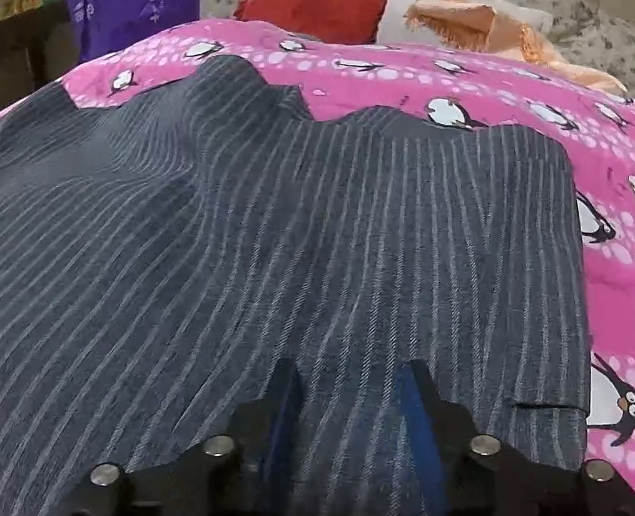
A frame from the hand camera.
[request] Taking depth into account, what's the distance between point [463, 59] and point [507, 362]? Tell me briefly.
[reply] The Euclidean distance from point [463, 59] to point [507, 362] measures 435 mm.
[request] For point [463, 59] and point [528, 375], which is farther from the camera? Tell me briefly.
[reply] Between point [463, 59] and point [528, 375], the object deeper in the scene is point [463, 59].
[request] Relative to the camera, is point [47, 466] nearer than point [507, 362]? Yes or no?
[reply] Yes.
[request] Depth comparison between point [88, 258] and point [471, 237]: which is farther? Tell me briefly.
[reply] Seen from the camera, of point [88, 258] and point [471, 237] the further one is point [471, 237].
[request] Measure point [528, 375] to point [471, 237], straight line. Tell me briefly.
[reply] distance from point [528, 375] to point [471, 237] is roughly 71 mm
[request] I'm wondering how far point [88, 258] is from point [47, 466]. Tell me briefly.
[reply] Straight-line distance, point [47, 466] to point [88, 258]: 86 mm.
